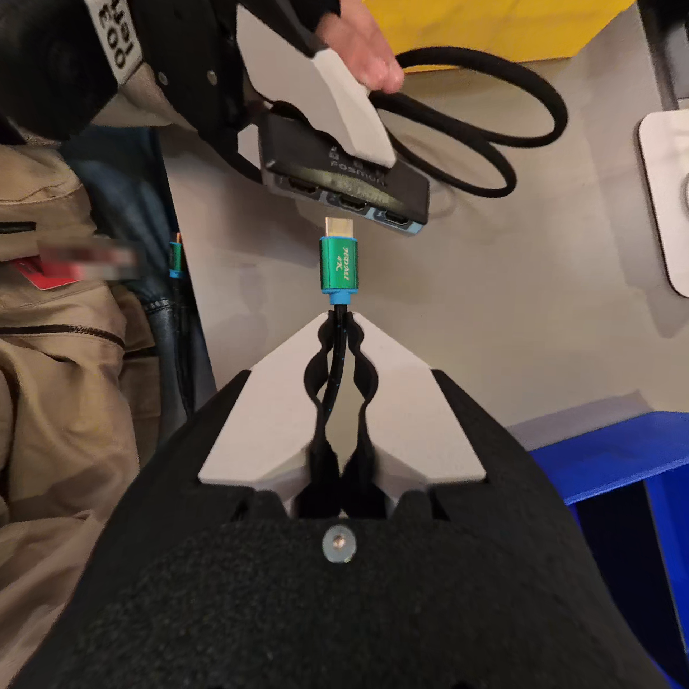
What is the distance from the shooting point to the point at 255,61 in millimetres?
139

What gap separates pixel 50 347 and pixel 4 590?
0.541ft

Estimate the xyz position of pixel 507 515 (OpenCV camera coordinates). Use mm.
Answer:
(32, 34, 57)

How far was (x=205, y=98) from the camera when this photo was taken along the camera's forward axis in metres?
0.164

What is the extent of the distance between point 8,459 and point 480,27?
559 millimetres

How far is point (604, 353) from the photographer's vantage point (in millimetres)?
326

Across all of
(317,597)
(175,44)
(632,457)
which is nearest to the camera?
(317,597)

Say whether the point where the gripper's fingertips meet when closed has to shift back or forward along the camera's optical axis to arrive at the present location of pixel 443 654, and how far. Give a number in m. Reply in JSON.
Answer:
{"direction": "back", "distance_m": 0.114}

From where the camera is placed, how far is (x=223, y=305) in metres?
0.270

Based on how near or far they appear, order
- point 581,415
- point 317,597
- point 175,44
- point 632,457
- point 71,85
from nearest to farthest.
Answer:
point 317,597, point 71,85, point 175,44, point 632,457, point 581,415

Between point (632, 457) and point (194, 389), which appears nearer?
point (632, 457)

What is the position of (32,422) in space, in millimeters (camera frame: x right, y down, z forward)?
(-244, 61, 226)

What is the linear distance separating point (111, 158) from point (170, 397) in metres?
0.271

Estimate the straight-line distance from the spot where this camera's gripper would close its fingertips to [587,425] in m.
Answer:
0.332

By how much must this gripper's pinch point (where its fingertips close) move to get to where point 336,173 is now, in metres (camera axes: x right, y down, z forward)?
(-0.003, -0.068, -0.011)

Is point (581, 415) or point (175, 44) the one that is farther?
point (581, 415)

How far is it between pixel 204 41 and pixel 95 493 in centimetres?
34.0

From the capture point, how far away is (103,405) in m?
0.248

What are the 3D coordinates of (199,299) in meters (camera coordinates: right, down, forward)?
(-0.133, -0.042, 0.266)

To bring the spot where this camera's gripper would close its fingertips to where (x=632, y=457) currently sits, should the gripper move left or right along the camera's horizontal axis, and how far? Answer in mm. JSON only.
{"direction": "right", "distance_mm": 236}

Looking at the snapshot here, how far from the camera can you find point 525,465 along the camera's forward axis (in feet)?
0.217

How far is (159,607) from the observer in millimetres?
43

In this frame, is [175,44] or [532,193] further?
[532,193]

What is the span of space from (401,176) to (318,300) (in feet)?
0.475

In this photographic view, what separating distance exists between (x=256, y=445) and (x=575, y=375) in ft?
1.219

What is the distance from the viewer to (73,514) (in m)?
0.248

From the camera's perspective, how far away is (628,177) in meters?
0.343
